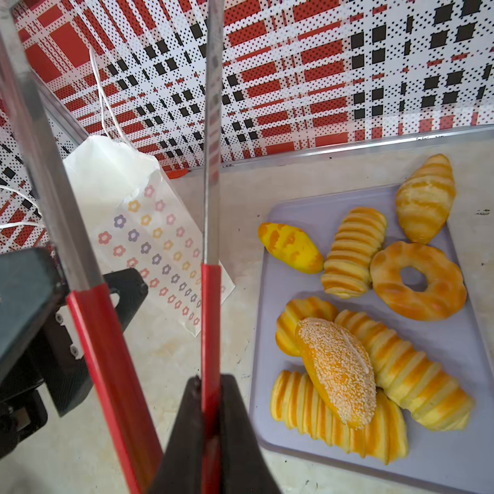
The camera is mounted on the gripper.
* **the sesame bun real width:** 0.062 m.
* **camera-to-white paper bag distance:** 0.311 m.
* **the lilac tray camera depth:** 0.274 m.
